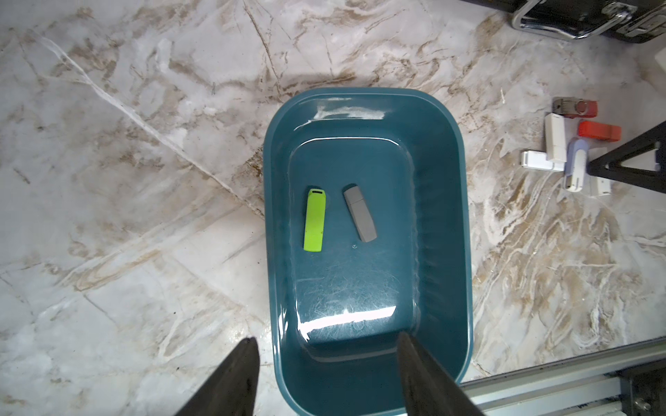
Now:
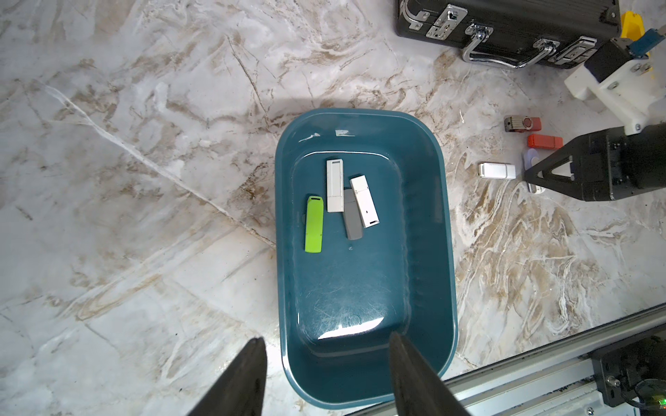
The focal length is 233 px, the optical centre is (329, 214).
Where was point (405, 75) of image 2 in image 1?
[440, 43]
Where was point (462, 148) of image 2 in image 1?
[499, 133]
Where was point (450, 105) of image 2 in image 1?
[490, 82]
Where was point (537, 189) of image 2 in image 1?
[578, 187]
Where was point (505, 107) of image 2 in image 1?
[556, 87]
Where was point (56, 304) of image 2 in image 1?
[55, 272]
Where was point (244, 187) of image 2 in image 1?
[251, 162]
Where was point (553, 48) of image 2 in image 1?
[627, 14]
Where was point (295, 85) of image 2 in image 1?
[312, 49]
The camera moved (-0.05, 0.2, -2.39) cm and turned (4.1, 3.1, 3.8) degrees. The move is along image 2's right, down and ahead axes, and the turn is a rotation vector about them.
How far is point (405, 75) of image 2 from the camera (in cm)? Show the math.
In image 1: (440, 43)
Lens distortion: small, but non-square pixels can throw off triangulation
Depth by eye ≈ 30.4 cm
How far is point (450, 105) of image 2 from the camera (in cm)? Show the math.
In image 1: (490, 82)
Lens distortion: small, but non-square pixels can throw off triangulation
Depth by eye ≈ 31.5 cm
